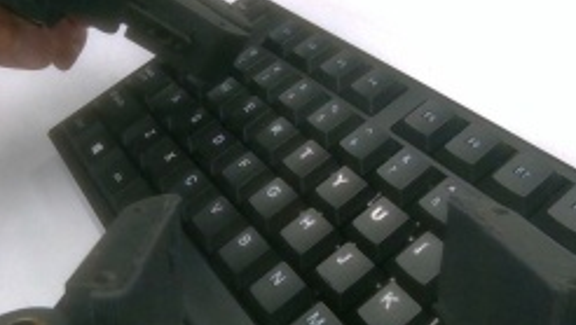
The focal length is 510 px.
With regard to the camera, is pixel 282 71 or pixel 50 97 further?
pixel 50 97

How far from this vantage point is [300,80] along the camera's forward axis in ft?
0.70

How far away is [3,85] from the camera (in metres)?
0.31

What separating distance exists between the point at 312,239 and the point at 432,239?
36mm

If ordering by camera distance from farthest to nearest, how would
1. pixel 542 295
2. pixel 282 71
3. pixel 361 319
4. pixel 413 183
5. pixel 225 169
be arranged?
1. pixel 282 71
2. pixel 225 169
3. pixel 413 183
4. pixel 361 319
5. pixel 542 295

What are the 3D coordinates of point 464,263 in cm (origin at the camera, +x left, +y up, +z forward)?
(-3.1, -1.8, 9.1)

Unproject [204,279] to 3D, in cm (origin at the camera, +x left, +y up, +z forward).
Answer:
(2.7, -3.8, 16.4)

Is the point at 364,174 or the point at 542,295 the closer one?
the point at 542,295

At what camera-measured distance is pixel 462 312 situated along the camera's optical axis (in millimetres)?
92

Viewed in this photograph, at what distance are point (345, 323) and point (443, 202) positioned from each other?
0.158 feet

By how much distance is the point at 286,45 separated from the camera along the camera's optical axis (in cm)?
23.1

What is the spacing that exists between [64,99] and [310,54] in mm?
148

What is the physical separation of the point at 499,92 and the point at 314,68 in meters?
0.08

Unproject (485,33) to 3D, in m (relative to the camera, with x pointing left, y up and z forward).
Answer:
(-0.089, 0.058, 0.238)

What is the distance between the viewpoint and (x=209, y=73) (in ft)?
0.65

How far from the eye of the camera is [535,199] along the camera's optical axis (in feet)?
0.50

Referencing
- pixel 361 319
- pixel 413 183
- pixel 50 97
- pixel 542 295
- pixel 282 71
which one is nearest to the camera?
pixel 542 295

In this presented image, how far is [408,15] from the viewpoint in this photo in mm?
261

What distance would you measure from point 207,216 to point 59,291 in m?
0.07

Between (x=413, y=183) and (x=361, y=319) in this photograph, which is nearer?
(x=361, y=319)

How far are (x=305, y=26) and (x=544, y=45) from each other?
0.10 meters

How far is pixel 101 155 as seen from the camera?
216 mm

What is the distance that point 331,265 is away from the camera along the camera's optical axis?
6.05 inches
